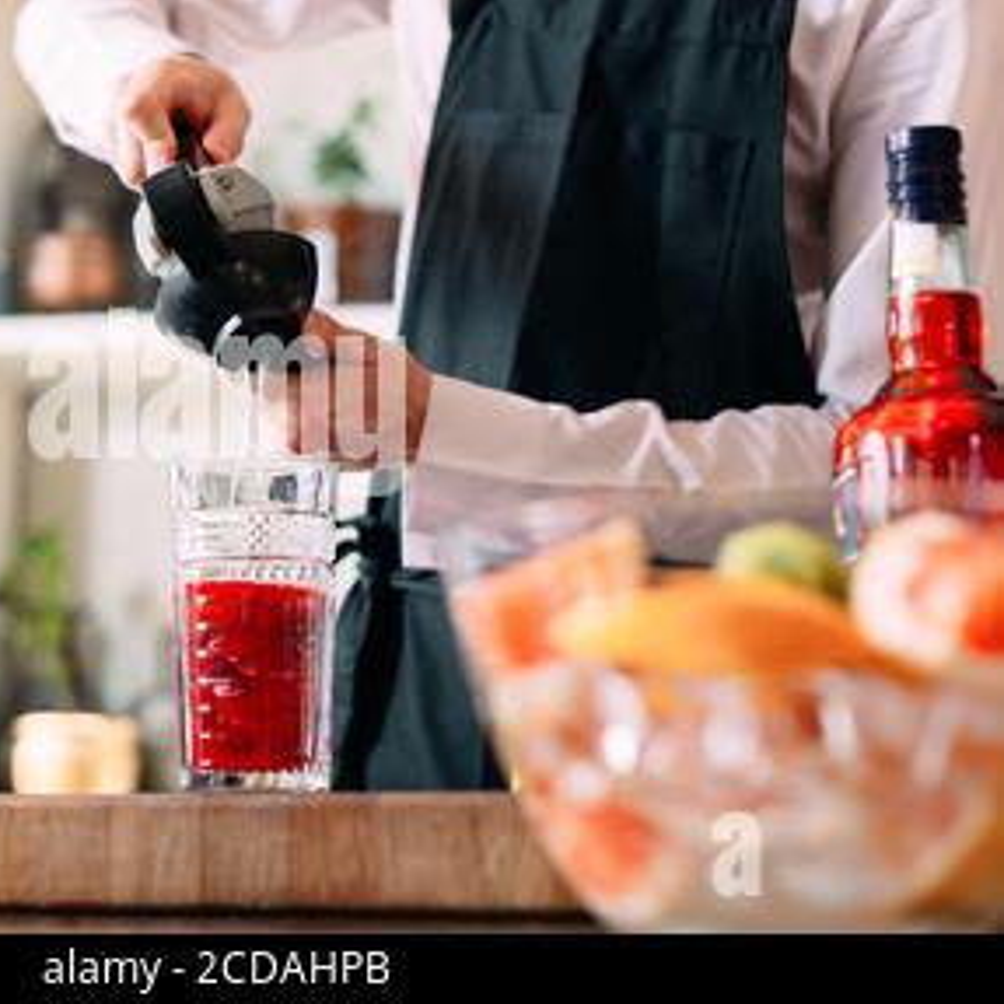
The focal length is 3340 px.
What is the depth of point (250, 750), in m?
1.604
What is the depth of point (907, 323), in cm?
146.4
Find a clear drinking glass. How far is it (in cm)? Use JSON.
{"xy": [257, 620], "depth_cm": 162.3}
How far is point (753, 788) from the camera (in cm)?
100.8
